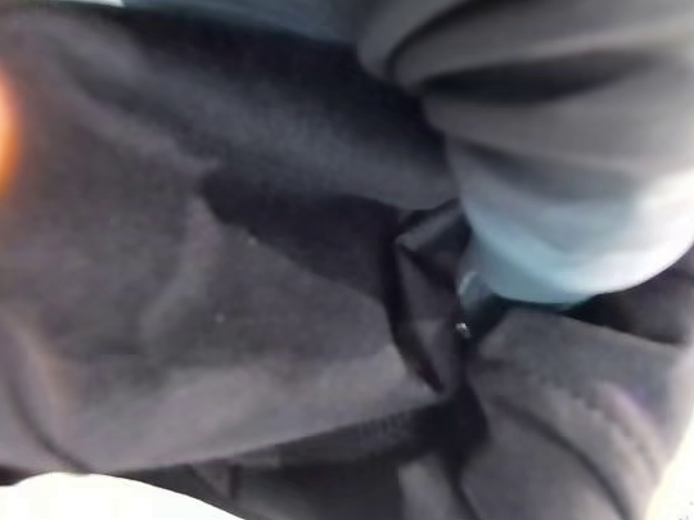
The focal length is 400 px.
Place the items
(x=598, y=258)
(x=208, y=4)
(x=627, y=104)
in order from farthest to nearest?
(x=208, y=4)
(x=598, y=258)
(x=627, y=104)

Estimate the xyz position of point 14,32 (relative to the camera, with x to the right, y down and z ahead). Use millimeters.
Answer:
(-86, -59, 110)

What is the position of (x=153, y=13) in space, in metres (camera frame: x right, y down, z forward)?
(-0.047, -0.060, 0.103)

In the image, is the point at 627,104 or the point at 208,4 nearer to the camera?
the point at 627,104

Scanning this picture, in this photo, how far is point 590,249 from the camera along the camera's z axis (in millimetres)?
70

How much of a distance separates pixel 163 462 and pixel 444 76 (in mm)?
114

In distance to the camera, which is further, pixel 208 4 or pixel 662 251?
pixel 208 4

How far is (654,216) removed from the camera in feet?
0.202

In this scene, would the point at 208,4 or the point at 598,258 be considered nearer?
the point at 598,258

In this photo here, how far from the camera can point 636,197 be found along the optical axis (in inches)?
2.28

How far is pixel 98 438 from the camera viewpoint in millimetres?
107

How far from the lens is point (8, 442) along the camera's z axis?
0.105 metres

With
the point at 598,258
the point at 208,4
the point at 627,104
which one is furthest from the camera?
the point at 208,4

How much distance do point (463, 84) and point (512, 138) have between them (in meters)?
0.011

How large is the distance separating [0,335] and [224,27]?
9.9 centimetres

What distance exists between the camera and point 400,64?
0.063 m

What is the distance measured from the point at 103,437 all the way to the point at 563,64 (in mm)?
129

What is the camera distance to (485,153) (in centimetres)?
6.8

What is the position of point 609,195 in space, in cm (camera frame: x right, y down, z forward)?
(4.8, -1.2, 7.2)

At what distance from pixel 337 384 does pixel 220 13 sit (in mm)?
90

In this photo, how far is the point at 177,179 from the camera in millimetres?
104

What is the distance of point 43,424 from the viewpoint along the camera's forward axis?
0.107 meters

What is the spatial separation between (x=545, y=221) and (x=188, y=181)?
8.2cm
